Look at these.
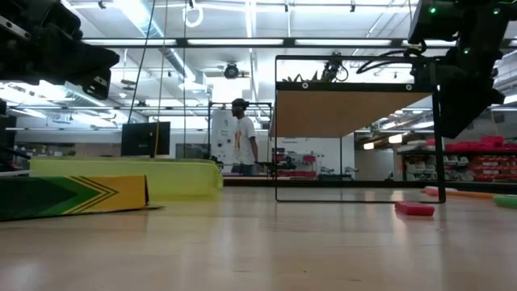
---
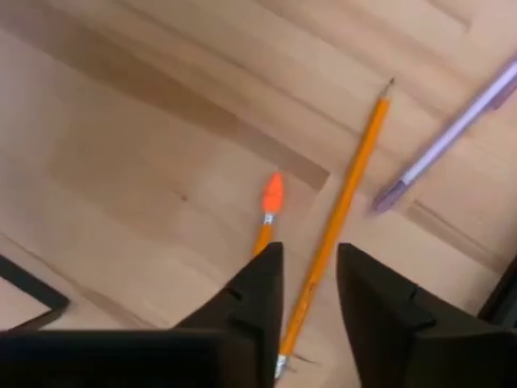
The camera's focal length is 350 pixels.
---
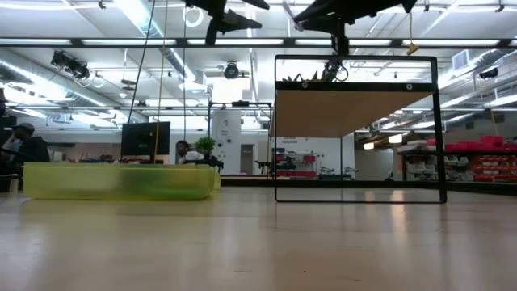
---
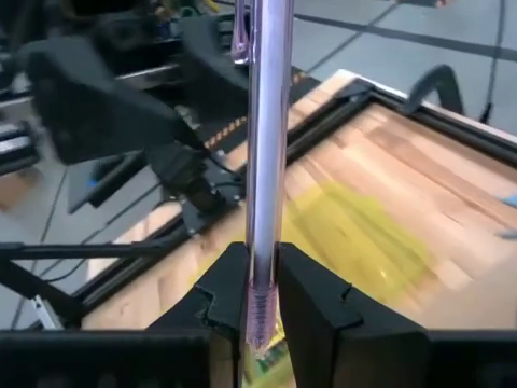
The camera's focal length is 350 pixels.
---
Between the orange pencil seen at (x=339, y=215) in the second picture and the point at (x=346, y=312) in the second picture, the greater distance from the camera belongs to the orange pencil seen at (x=339, y=215) in the second picture.
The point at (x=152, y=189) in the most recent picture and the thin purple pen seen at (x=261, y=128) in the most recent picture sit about 289 cm from each other.
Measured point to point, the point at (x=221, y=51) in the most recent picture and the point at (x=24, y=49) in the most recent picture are 10 cm apart.
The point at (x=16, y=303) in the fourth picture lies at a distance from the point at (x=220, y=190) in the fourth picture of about 264 cm.
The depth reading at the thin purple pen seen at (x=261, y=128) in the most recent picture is 10 cm.
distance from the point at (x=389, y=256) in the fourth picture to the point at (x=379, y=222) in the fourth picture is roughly 6 cm
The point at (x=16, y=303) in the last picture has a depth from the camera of 248 cm.
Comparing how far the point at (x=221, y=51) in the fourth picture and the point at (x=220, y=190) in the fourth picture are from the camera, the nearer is the point at (x=221, y=51) in the fourth picture.
